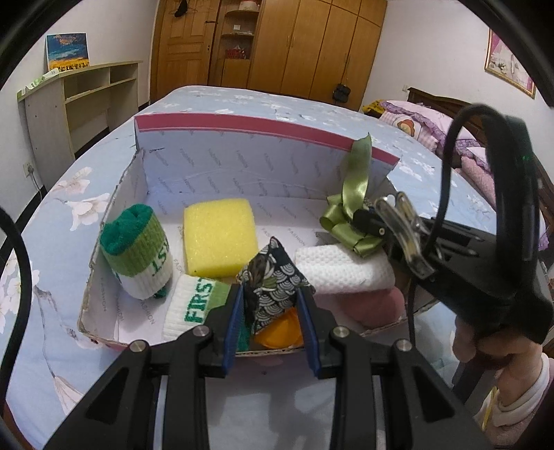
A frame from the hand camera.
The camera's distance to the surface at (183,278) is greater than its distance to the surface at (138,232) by 1.0 inches.
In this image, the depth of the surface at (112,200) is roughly 4.9 inches.
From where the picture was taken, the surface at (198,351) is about 2.6 inches away.
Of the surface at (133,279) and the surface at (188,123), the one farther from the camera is the surface at (188,123).
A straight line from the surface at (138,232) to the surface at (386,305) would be 7.1 inches long.
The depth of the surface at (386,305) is 5.5 inches.
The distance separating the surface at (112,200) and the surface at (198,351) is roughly 5.0 inches.
